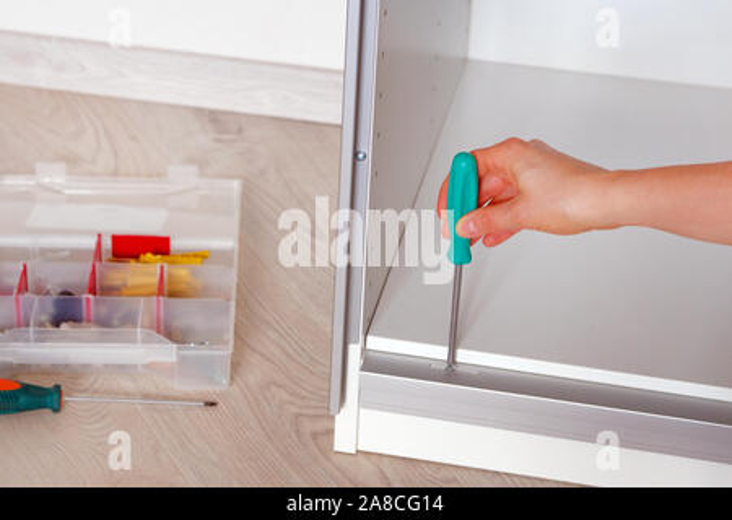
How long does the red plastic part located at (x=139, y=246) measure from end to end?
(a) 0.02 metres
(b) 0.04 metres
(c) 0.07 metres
(c) 0.07 metres
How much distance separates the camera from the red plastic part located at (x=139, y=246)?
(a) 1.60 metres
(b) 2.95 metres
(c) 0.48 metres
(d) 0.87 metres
(a) 1.60 metres
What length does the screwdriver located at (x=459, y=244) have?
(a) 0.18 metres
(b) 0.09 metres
(a) 0.18 metres
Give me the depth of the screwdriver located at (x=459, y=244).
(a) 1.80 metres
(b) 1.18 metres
(b) 1.18 metres
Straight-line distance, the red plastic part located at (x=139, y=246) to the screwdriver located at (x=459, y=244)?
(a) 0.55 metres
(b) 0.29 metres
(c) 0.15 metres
(a) 0.55 metres
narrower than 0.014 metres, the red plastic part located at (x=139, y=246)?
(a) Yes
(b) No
(b) No
